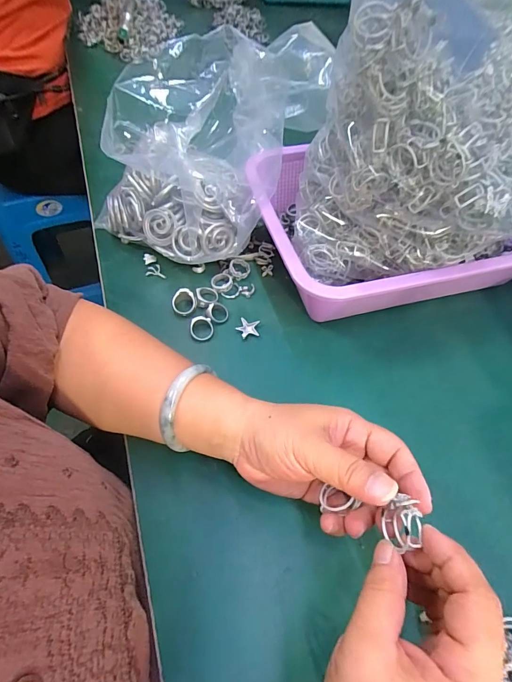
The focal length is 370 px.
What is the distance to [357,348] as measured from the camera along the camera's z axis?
0.371 metres

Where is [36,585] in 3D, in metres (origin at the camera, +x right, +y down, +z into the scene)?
(-0.100, 0.112, 0.163)

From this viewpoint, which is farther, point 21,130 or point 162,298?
point 21,130

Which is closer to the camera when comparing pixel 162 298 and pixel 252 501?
pixel 252 501

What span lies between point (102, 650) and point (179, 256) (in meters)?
0.331

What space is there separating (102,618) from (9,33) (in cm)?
88.8

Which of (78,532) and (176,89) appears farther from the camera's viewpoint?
(176,89)

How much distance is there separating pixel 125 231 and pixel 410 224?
0.295 metres

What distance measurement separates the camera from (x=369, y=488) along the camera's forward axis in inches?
7.73

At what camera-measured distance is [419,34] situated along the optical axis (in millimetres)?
230

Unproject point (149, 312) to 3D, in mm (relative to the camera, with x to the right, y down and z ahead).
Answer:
(-111, -29, 382)

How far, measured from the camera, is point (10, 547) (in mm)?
161

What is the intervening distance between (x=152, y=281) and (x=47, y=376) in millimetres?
178

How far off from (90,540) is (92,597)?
2.7 centimetres

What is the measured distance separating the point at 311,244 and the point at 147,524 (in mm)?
280

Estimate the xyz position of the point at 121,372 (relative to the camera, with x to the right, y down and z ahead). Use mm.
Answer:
(-101, 24, 274)

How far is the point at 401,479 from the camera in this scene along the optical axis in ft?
0.730

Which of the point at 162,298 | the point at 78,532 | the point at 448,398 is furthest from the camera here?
the point at 162,298

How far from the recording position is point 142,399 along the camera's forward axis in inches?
10.84

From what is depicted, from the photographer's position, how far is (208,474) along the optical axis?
0.293 m

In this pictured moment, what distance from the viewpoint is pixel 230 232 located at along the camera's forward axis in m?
0.400

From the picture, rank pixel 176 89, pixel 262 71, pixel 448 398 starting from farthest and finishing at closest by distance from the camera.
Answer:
pixel 262 71, pixel 448 398, pixel 176 89

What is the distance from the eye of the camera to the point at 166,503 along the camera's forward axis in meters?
0.280
